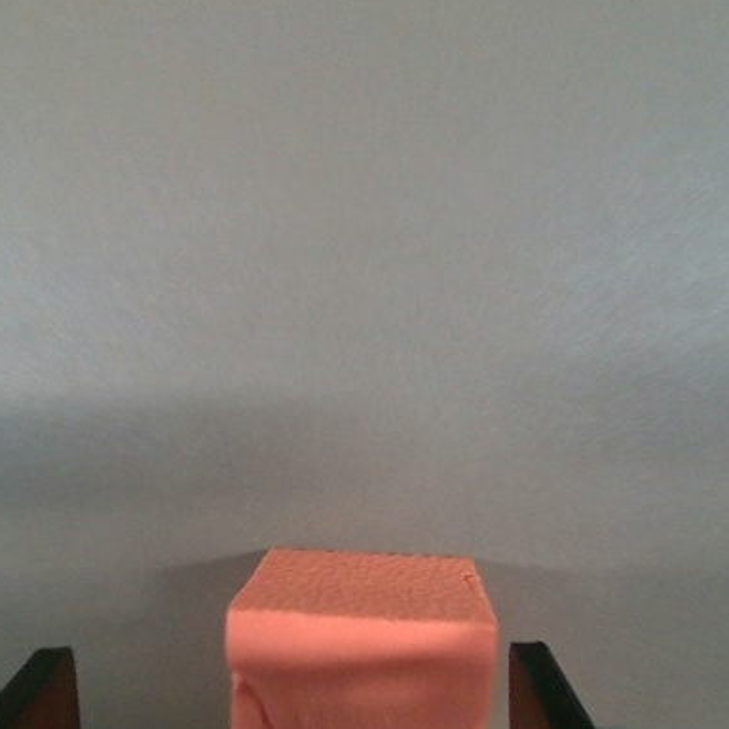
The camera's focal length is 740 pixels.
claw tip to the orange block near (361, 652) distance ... 2 cm.
